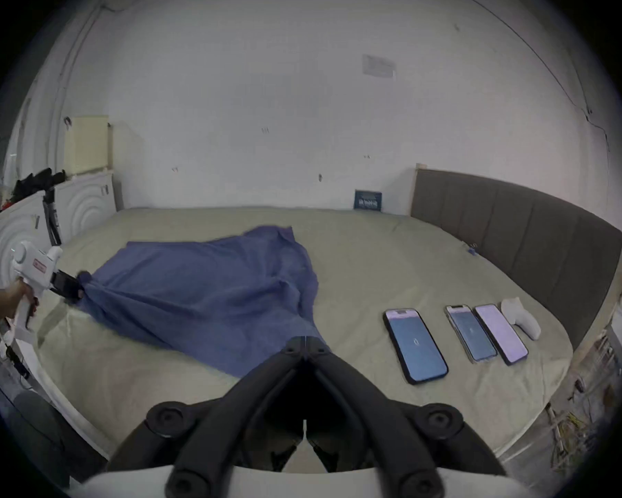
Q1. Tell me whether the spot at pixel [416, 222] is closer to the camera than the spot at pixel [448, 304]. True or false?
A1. false

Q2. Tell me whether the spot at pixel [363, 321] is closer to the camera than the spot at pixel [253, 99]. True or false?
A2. true

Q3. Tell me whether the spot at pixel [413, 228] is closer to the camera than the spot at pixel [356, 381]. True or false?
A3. false

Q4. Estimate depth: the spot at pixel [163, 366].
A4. Roughly 184 millimetres.

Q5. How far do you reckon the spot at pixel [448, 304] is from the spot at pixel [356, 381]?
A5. They're about 397 millimetres apart.

